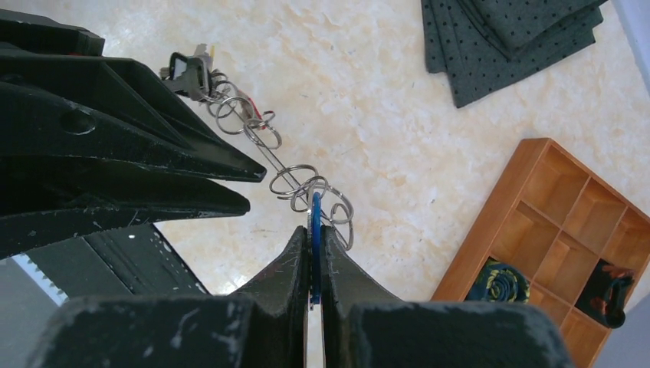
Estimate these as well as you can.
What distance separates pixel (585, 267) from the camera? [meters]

~0.474 meters.

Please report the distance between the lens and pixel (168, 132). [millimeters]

~130 millimeters.

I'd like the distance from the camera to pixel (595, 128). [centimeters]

~50.4 centimeters.

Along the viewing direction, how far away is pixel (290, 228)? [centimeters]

~41.4 centimeters.

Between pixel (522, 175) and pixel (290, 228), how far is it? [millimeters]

~312 millimeters.

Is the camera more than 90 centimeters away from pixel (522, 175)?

No.

